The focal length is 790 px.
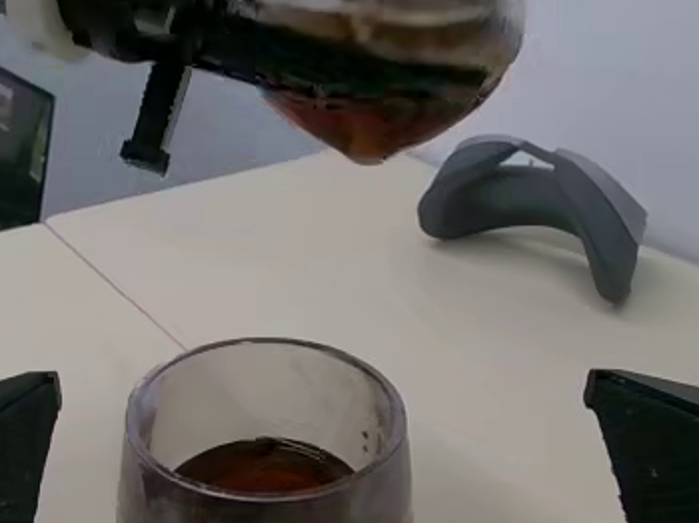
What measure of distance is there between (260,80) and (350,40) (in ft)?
0.11

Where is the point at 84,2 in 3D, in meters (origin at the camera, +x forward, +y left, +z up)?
(0.209, 0.071, 0.070)

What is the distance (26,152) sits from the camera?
891 millimetres

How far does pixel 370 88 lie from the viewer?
217 mm

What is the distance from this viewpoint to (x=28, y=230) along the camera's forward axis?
0.69 m

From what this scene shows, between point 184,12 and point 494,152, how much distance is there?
1.504 ft

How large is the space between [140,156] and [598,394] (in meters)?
0.17

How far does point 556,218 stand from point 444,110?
0.47 meters

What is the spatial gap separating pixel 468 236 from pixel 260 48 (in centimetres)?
50.5

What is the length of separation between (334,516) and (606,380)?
0.07 meters

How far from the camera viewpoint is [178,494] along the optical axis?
15.2 cm

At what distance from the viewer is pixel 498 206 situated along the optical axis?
688 mm

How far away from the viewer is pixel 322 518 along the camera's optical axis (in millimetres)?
153

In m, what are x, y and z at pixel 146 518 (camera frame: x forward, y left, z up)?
(0.160, 0.043, -0.054)

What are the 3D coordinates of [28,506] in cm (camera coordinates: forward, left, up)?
(8.5, 3.7, -2.8)

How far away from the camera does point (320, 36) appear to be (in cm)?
20.7

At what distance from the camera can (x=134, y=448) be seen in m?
0.16

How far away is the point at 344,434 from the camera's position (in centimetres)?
19.1
